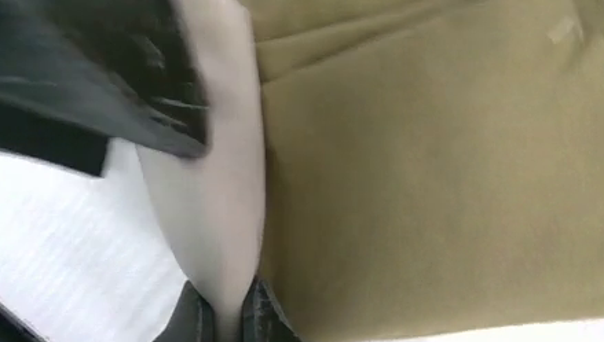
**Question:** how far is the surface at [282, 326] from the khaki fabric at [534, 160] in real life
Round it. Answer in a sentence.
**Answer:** The distance separating the khaki fabric at [534, 160] and the surface at [282, 326] is roughly 3 inches.

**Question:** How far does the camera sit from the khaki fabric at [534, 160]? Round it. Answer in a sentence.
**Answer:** The khaki fabric at [534, 160] is at a depth of 6 inches.

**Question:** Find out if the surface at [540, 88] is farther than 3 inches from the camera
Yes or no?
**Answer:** Yes

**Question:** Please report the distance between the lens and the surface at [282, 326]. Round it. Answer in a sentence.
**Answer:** The surface at [282, 326] lies at roughly 4 inches from the camera.

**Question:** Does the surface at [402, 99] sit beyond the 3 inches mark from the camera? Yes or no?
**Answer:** Yes

